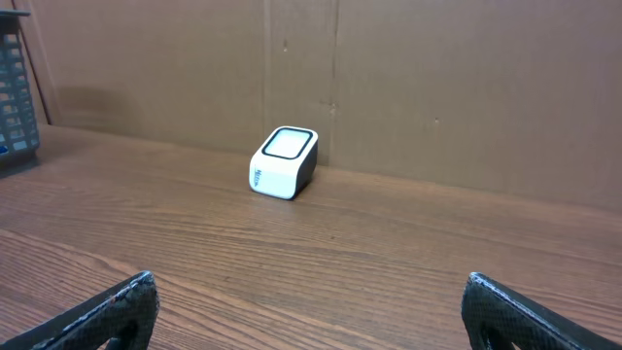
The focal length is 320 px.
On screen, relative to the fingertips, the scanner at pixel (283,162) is higher.
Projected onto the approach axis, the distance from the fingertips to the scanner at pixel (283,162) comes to 40.9 centimetres.
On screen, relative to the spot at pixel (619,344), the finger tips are higher.
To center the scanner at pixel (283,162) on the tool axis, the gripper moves 4.4 centimetres to the left and 12.9 centimetres down.
